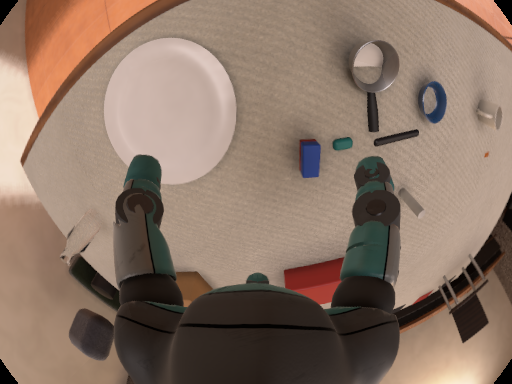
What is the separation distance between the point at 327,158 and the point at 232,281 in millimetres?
481

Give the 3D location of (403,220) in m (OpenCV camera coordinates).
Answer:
(0.423, 0.082, 0.405)

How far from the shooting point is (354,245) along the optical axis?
2.48 inches

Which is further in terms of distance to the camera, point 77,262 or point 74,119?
point 77,262

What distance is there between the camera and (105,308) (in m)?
1.363

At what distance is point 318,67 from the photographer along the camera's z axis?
231mm

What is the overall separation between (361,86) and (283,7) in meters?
0.177

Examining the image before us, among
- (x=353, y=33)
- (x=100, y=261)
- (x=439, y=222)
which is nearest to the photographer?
(x=353, y=33)

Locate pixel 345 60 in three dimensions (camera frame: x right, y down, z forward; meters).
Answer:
(0.144, -0.212, 0.219)

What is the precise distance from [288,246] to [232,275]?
0.218m

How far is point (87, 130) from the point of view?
0.279m

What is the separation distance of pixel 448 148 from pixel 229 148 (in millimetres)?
544

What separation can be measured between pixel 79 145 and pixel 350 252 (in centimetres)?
54.9

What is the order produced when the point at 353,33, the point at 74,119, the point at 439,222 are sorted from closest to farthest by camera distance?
the point at 353,33
the point at 74,119
the point at 439,222

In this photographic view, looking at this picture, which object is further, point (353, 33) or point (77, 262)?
point (77, 262)

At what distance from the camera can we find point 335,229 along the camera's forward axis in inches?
16.45

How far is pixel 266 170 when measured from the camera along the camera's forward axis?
1.101 ft

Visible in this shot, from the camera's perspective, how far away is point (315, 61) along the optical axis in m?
0.226

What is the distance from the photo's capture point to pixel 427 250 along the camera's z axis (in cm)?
50.6

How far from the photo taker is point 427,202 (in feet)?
1.212

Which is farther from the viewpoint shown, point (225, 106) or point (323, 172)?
point (323, 172)

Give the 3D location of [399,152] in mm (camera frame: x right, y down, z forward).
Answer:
(303, -83, 300)

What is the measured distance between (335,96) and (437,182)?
15.81 inches
